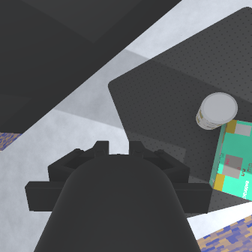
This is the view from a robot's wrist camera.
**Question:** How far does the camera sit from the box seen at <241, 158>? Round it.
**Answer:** 32 cm

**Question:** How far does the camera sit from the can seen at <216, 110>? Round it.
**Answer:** 28 cm

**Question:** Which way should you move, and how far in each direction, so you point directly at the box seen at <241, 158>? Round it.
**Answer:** right by 23 cm, down by 10 cm

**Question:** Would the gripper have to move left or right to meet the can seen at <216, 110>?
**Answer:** right

